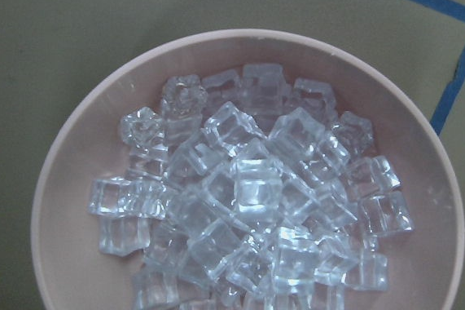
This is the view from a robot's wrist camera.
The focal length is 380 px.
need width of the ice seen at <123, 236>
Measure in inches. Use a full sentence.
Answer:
A gripper closing on the ice seen at <123, 236> needs an opening of about 1 in.
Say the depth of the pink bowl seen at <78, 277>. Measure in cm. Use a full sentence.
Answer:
Relative to the camera, the pink bowl seen at <78, 277> sits at a depth of 20 cm.
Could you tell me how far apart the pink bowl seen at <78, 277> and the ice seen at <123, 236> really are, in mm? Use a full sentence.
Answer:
The 3D distance between the pink bowl seen at <78, 277> and the ice seen at <123, 236> comes to 31 mm.
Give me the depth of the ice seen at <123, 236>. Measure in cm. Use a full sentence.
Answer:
From the lens, the ice seen at <123, 236> is about 22 cm away.
